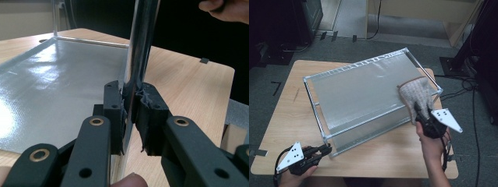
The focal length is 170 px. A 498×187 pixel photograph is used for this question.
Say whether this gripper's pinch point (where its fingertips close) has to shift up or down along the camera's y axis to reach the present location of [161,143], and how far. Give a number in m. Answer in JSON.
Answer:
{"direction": "down", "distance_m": 0.023}

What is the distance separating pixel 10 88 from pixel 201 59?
1.674ft

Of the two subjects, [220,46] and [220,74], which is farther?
[220,46]

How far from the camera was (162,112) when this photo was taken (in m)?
0.078

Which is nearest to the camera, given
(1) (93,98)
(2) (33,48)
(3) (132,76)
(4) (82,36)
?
(3) (132,76)

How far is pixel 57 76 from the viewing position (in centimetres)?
33.4

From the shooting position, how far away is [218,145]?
232 millimetres

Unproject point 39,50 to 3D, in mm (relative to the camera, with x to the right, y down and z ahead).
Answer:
(-232, -118, 441)

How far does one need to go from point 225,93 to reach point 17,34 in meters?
1.743

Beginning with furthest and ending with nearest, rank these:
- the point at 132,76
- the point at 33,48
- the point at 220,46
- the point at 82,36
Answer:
the point at 220,46
the point at 82,36
the point at 33,48
the point at 132,76

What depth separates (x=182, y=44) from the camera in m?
1.083

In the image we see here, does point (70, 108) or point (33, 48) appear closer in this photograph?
point (70, 108)

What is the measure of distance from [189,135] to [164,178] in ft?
0.436

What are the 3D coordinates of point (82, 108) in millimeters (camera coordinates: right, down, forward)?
(-66, 23, 257)

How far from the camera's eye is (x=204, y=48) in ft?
3.427

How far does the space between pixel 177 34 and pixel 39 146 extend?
1132 millimetres

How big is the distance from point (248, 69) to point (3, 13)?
6.055 ft

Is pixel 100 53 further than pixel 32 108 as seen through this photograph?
Yes

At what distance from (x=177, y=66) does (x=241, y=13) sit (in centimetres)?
17.5

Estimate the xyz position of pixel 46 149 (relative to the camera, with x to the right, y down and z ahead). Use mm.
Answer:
(-28, 20, 59)

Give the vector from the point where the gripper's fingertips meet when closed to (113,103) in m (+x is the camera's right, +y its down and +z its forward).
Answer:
(-0.007, 0.003, -0.029)

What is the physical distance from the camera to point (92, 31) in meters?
0.688

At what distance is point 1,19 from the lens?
1350 mm

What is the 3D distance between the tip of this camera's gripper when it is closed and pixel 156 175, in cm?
11.3

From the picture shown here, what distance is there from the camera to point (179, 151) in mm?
63

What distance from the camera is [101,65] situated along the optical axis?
40.3cm

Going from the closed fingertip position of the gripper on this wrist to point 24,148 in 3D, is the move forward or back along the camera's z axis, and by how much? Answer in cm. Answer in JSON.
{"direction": "forward", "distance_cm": 7.0}
